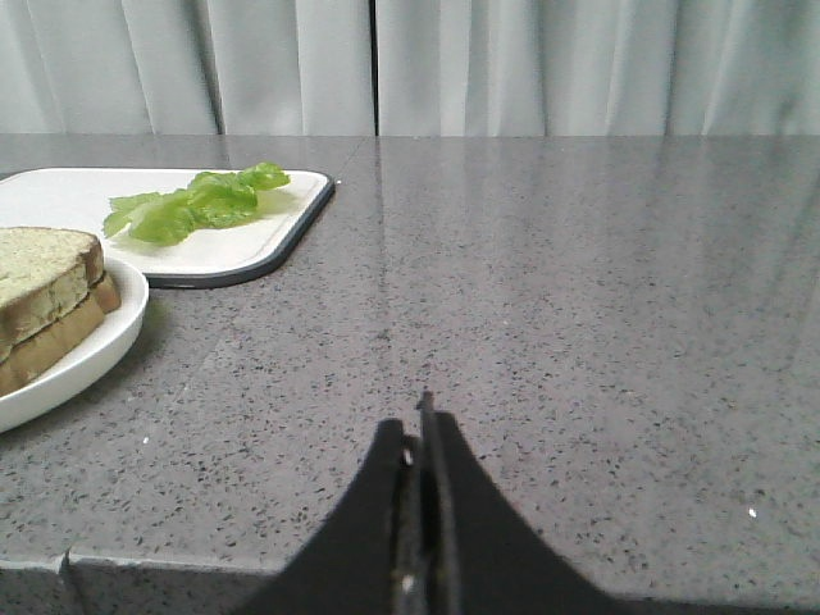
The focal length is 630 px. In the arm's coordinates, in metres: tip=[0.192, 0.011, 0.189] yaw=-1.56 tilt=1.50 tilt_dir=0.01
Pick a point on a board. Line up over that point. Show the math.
Board: pixel (255, 244)
Spot straight below the gripper: below the picture
Error right in the picture ≈ -0.111 m
Error up in the picture ≈ 0.311 m
Picture right, in the arm's axes = (cos(yaw), sin(yaw)) = (cos(-1.56), sin(-1.56)) = (0.011, -1.000)
Picture up, in the arm's axes = (-sin(yaw), cos(yaw)) = (1.000, 0.011)
Move = error right × picture right + error up × picture up = -0.111 × (0.011, -1.000) + 0.311 × (1.000, 0.011) = (0.310, 0.114) m
Goal = tip + move = (0.192, 0.011) + (0.310, 0.114) = (0.502, 0.125) m
Distance to move = √(0.310² + 0.114²) = 0.330 m
Lined up before the move (within 0.02 m)? 0.330 ≥ 0.02, so no
